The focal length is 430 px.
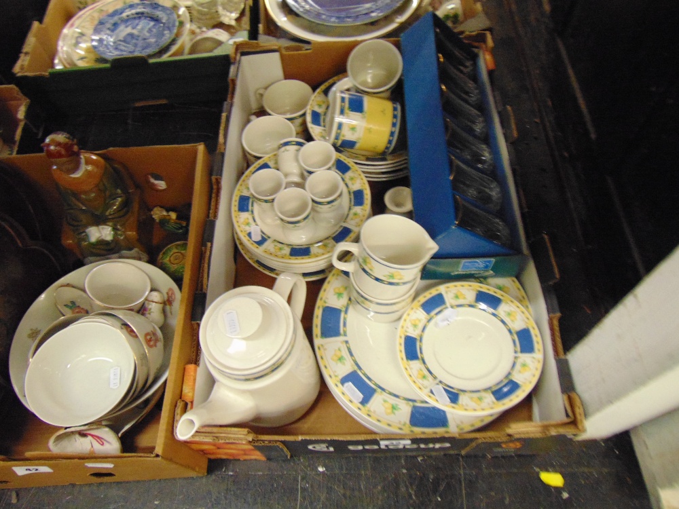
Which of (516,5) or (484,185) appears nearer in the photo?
(484,185)

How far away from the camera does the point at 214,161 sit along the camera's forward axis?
826 millimetres

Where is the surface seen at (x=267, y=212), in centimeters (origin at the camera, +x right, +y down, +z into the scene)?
(-14, -8, 82)

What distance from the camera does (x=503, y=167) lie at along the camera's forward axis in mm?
820

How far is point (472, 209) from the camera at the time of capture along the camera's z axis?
70 cm

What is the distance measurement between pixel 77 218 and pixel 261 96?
486mm

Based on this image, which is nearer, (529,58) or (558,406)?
(558,406)

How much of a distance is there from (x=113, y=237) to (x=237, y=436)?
494 millimetres

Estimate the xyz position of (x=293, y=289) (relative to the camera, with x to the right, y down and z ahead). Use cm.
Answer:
(-7, 5, 65)

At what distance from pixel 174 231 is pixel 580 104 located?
1.08 m

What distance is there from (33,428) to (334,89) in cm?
87

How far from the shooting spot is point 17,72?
95 centimetres

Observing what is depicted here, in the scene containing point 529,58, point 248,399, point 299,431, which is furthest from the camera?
point 529,58

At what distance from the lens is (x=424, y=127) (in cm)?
78

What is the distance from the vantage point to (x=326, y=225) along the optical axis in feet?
2.65

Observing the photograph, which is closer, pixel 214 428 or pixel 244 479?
pixel 214 428

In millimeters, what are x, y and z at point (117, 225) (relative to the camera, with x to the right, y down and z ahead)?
(-445, -58, 856)

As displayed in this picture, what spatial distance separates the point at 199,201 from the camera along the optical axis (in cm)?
80

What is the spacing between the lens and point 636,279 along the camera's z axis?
89 cm

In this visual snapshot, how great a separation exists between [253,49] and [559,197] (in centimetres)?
83

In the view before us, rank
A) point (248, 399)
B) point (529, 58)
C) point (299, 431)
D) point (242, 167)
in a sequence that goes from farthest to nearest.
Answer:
point (529, 58), point (242, 167), point (299, 431), point (248, 399)

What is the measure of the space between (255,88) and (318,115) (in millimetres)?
190

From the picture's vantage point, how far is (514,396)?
0.68 m
